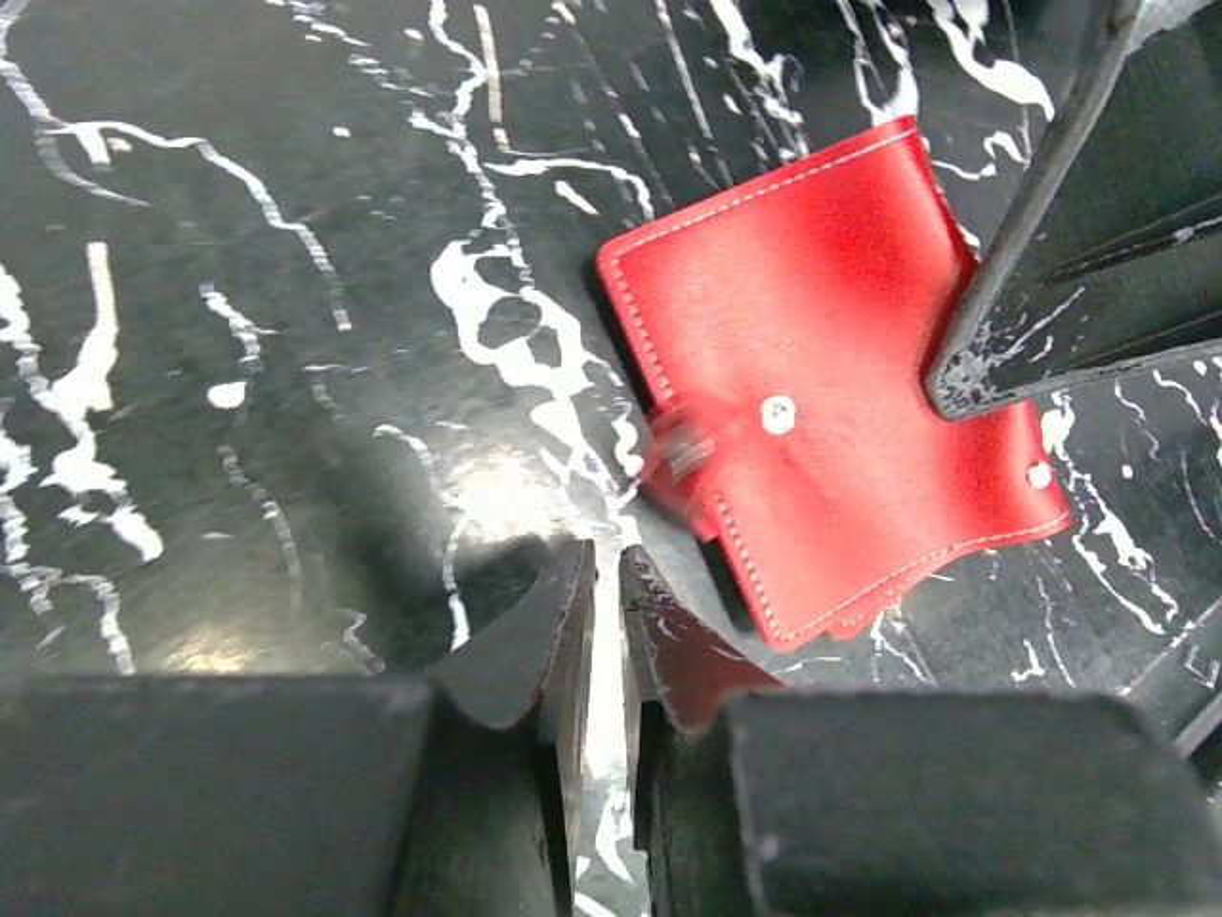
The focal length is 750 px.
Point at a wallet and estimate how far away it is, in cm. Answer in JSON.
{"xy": [787, 304], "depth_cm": 17.4}
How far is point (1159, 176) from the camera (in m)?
0.130
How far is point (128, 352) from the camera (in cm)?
15.1
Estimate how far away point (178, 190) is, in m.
0.155
